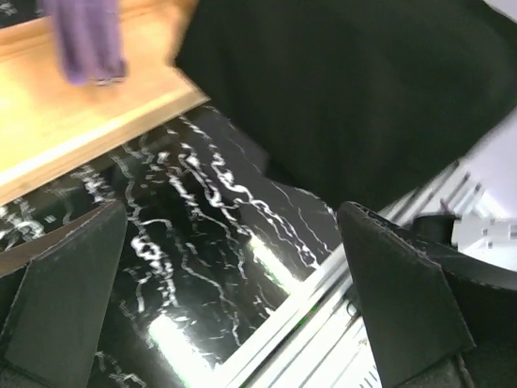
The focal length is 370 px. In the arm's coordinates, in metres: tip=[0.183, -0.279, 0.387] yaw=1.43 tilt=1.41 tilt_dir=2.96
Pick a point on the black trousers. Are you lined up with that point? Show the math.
Black trousers: at (360, 59)
Going straight down, the gripper lands at: (155, 327)
Offset right in the image ~ 0.109 m
Offset up in the image ~ 0.158 m
Image right, in the arm's axes = (cos(yaw), sin(yaw)) = (cos(1.43), sin(1.43)) = (0.140, 0.990)
Image up, in the arm's axes = (-sin(yaw), cos(yaw)) = (-0.990, 0.140)
Move = offset right * image right + offset up * image up = 0.109 * (0.140, 0.990) + 0.158 * (-0.990, 0.140) = (-0.141, 0.130) m
New position = tip + move = (0.183, -0.279) + (-0.141, 0.130) = (0.042, -0.149) m
Distance to move = sqrt((-0.141)**2 + 0.130**2) = 0.192 m
Lined up (within 0.02 m)? 0.192 >= 0.02, so no
